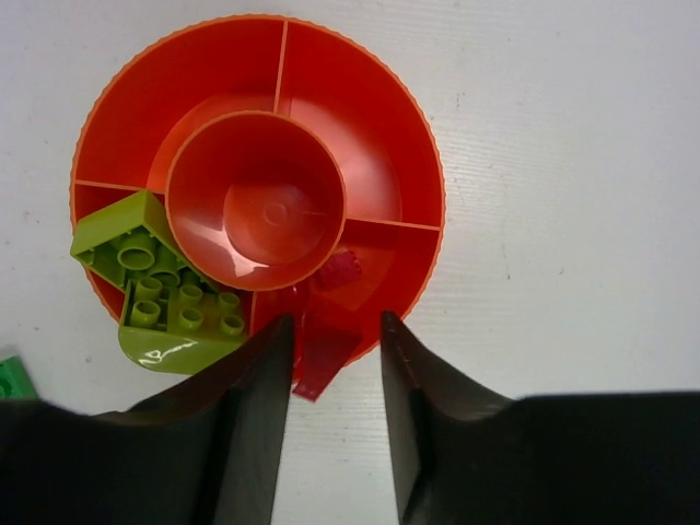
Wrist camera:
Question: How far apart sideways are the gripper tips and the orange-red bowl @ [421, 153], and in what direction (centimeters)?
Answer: 3.6 cm to the right

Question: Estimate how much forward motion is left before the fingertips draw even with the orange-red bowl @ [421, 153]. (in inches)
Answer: 3.0 in

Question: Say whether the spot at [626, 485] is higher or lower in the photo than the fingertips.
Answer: lower

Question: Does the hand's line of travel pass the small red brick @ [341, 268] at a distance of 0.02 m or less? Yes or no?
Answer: no

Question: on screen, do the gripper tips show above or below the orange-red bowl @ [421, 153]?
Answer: below

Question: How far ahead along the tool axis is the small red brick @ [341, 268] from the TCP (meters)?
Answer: 0.066 m

